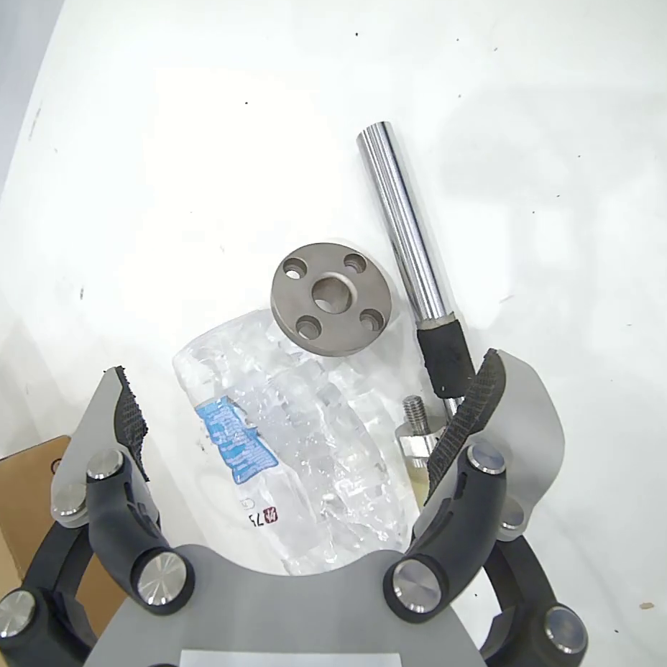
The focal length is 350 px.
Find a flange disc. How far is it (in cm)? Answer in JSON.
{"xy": [330, 304], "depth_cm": 15.8}
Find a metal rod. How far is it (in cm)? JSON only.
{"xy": [403, 228], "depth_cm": 14.6}
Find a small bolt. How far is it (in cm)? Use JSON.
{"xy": [417, 430], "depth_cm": 16.0}
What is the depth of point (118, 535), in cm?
6.8
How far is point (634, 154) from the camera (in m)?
0.109
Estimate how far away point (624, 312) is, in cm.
12.1
